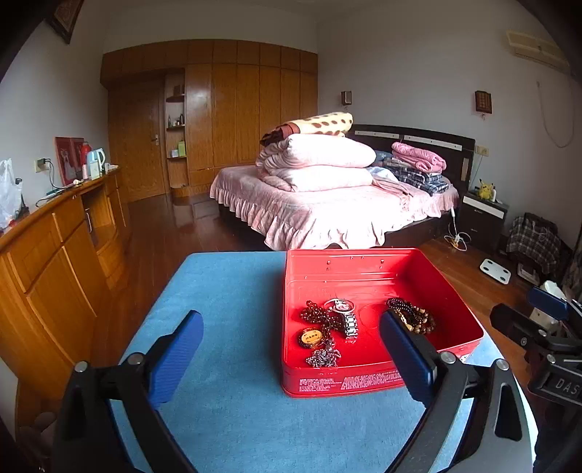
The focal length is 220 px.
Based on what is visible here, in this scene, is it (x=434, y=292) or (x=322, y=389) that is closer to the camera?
(x=322, y=389)

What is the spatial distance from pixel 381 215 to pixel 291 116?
9.872ft

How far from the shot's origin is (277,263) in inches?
18.09

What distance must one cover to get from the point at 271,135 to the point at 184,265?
102.5 cm

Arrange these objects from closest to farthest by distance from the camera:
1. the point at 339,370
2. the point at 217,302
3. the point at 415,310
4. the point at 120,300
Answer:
1. the point at 339,370
2. the point at 415,310
3. the point at 217,302
4. the point at 120,300

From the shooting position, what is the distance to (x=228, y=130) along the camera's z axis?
294.0cm

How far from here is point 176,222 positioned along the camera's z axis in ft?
7.098

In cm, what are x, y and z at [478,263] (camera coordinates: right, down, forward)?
(154.7, 13.3, 136.1)

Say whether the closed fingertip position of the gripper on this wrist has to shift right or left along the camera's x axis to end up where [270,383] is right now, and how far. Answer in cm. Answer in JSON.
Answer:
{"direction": "left", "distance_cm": 2.4}

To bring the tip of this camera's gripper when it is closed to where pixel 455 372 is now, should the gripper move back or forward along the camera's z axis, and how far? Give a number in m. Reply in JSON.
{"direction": "back", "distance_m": 0.077}

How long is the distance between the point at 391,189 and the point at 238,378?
145.2 centimetres

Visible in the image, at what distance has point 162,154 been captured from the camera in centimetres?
296.4

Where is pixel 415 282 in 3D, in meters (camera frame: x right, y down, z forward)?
(0.232, 0.065, 0.368)

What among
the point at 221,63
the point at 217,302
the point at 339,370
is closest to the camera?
the point at 339,370

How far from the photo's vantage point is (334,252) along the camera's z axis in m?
0.377

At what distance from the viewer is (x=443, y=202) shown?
5.327 feet

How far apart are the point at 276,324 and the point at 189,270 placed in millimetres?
232

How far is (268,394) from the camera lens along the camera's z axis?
0.213m

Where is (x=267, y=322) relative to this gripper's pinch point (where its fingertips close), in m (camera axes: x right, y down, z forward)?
(-0.034, 0.076, 0.185)

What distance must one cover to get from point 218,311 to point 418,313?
0.313 metres

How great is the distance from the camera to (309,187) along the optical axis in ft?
3.823

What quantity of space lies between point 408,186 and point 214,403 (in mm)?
1763

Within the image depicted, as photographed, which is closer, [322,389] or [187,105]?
[322,389]

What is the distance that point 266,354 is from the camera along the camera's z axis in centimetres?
26.6

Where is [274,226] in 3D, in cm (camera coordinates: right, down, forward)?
(-8.9, -11.4, 117.2)

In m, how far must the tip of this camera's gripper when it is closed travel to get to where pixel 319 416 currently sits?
0.158
